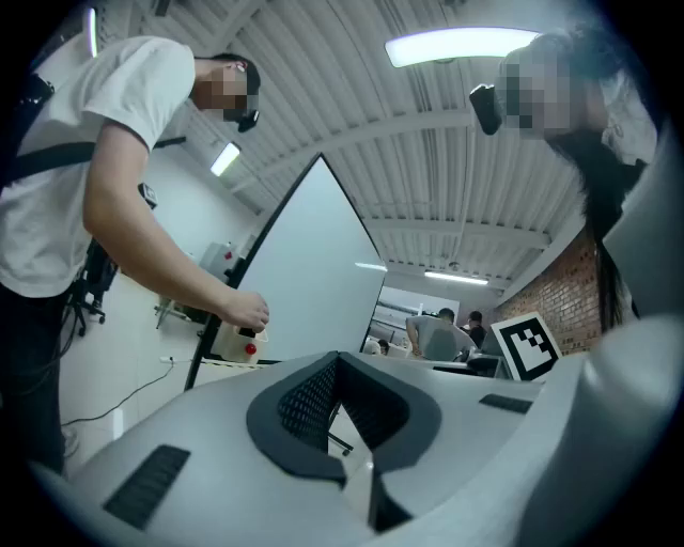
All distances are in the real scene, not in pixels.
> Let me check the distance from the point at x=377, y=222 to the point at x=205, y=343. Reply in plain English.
The distance of the point at x=377, y=222 from the point at x=205, y=343 is about 2.96 meters.
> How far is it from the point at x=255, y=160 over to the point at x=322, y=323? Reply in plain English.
The vector from the point at x=255, y=160 to the point at x=322, y=323 has a length of 3.18 meters.
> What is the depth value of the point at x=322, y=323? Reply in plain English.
Relative to the camera, the point at x=322, y=323 sits at a depth of 0.83 meters.
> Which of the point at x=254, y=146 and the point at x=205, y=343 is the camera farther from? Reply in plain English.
Of the point at x=254, y=146 and the point at x=205, y=343, the camera is farther from the point at x=254, y=146.
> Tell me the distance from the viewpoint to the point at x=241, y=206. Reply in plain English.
The distance from the camera to the point at x=241, y=206 is 3.44 meters.
